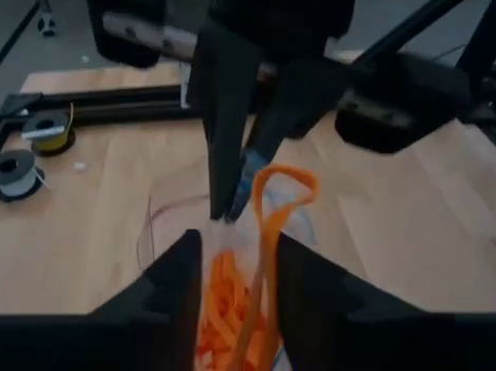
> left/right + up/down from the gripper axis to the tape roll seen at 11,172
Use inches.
left: 10.3 inches, down: 3.0 inches
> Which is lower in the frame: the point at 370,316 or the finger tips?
the point at 370,316
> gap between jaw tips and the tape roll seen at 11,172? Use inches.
16.4 inches
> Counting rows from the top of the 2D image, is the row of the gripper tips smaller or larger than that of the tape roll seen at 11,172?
larger
